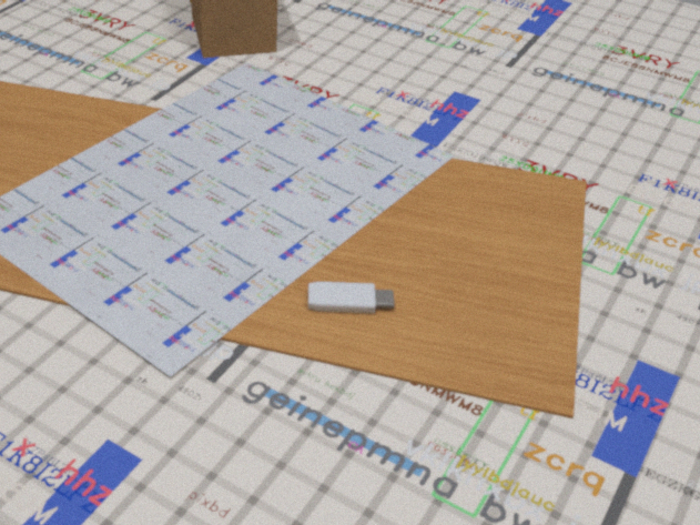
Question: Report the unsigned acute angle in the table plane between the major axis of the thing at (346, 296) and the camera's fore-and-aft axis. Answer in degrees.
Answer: 85

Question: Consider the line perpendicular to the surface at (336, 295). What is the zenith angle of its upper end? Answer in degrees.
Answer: 0

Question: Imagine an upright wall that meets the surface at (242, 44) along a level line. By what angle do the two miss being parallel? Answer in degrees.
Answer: 0

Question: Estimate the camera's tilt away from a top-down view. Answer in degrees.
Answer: 49

